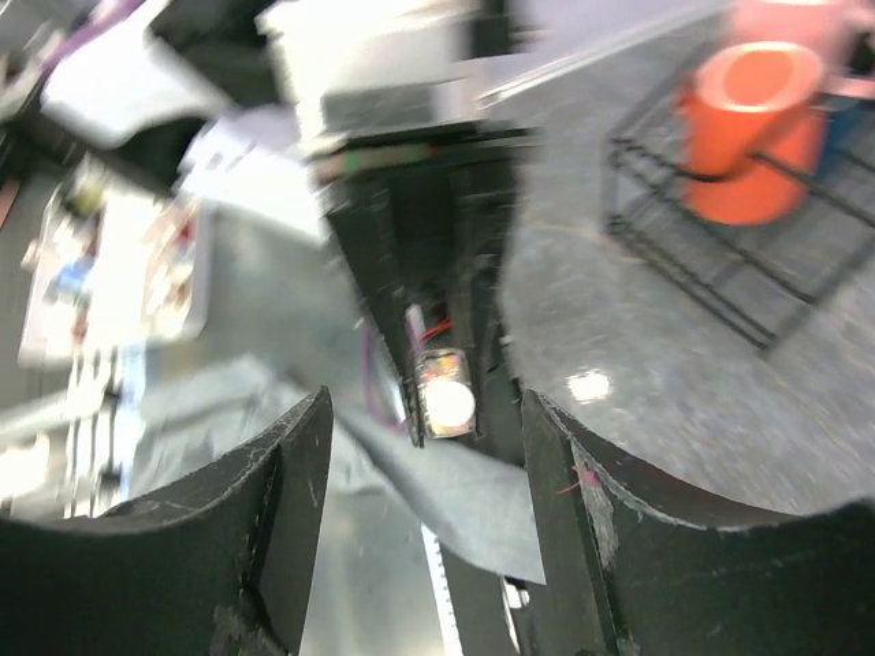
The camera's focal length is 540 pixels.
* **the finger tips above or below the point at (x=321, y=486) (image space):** Above.
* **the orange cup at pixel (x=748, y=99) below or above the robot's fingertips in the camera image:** Above.
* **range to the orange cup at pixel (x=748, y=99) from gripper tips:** 0.308 meters.
